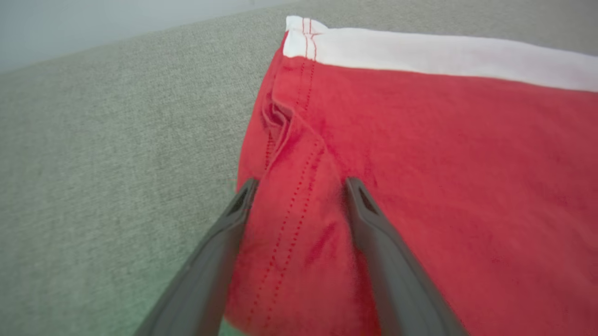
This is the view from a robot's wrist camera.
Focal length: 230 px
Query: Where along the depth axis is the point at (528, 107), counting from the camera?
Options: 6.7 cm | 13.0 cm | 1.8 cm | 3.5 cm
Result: 13.0 cm
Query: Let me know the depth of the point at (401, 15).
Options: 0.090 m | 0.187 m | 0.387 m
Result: 0.187 m
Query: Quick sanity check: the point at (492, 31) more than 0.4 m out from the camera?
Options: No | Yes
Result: No
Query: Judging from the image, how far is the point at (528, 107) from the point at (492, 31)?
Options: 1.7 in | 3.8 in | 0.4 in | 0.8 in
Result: 3.8 in
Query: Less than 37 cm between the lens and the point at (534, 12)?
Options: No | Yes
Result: Yes
